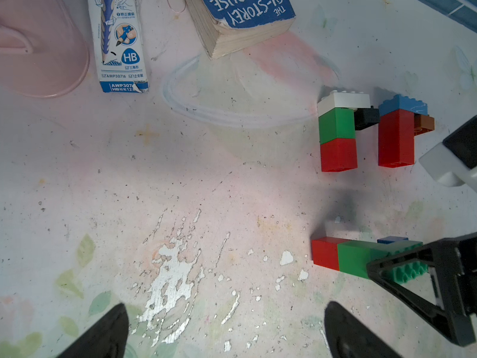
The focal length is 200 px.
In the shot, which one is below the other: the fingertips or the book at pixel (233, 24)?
The fingertips.
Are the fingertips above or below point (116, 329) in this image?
Above.
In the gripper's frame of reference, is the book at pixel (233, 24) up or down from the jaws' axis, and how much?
Up by 0.143 m.
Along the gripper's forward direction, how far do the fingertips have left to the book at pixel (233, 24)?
0.220 m.
